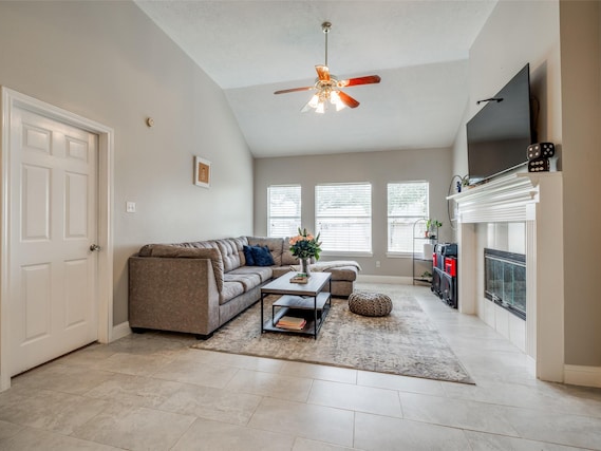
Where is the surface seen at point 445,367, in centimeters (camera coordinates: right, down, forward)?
(115, 114, 232)

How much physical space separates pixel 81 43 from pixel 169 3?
109 cm

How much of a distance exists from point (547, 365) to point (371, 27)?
3.72 m

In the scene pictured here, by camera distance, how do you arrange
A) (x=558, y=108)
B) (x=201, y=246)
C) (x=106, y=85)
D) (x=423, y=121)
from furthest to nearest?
(x=423, y=121)
(x=201, y=246)
(x=106, y=85)
(x=558, y=108)

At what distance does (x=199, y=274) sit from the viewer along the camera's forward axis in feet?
9.07

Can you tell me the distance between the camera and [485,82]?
3476 mm

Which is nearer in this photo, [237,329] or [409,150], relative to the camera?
[237,329]

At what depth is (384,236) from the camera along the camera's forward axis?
5.93 metres

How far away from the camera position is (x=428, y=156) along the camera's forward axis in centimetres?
576

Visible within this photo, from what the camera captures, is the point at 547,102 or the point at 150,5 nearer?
the point at 547,102

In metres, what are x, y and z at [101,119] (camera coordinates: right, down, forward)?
(-1.94, -1.03, 2.68)

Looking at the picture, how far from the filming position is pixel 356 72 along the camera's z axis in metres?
4.41

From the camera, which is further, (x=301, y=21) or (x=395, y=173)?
(x=395, y=173)

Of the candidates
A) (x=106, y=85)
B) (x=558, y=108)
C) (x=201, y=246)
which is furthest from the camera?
(x=201, y=246)

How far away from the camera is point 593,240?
6.96ft

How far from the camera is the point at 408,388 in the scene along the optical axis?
6.62 feet

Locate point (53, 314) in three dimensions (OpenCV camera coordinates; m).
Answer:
(-2.12, 0.76, 2.34)

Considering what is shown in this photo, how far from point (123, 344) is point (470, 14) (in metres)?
5.05

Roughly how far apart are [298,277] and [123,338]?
1937mm

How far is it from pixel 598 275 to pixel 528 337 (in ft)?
2.15

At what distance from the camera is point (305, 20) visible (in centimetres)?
323

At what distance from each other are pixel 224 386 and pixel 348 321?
1.75 m

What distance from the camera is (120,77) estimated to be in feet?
9.49
